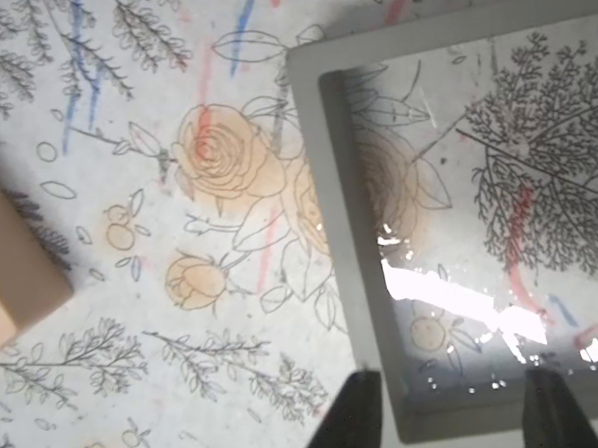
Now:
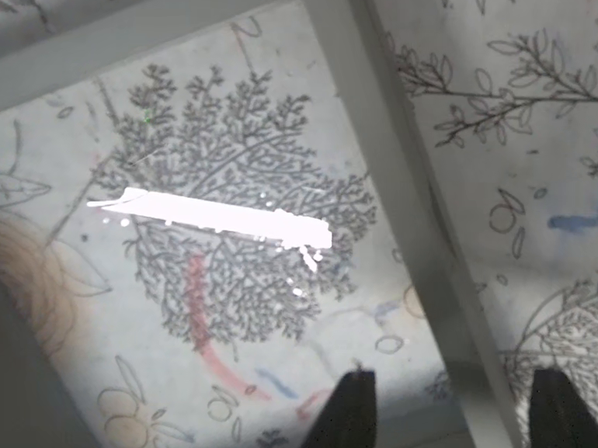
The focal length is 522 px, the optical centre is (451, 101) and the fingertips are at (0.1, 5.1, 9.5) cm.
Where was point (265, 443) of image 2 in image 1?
[540, 363]
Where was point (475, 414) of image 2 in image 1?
out of view
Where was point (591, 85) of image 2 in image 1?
out of view
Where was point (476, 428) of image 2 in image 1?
out of view
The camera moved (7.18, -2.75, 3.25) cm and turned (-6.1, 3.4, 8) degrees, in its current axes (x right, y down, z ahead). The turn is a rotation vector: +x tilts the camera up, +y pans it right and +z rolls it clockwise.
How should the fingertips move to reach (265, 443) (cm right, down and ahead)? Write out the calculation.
Match in image 1: (540, 363)
Lens distortion: small
Corrected for the turn = (540, 363) rotated by (6.1, -3.4, -8) degrees = (535, 283)
Disparity in x = 535 - 265 = 270 px
Pixels from centre = 535 - 451 = 84 px
Depth = (focal length * move right - pixels from centre * move ahead) / disparity = (522 * 7.18 - 84 * 3.25) / 270 = (3747.96 - 273) / 270 = 3474.96 / 270 = 12.9 cm
Right of the camera ≈ -4.6 cm
Down from the camera ≈ 7.9 cm
From the fingertips = (right, down, depth) - fingertips = (-4.6, 7.9, 12.9) - (0.1, 5.1, 9.5) = (-4.7, 2.8, 3.4) cm
Between the fingers? no
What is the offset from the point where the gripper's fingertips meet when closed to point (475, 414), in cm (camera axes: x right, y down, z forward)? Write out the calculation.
Match in image 1: out of view, so can't triangulate
Depth ≈ 10.5 cm
Right of the camera ≈ 0.5 cm
Down from the camera ≈ 5.9 cm
From the fingertips = (right, down, depth) - fingertips = (0.5, 5.9, 10.5) - (0.1, 5.1, 9.5) = (0.4, 0.8, 1.0) cm
Between the fingers? maybe
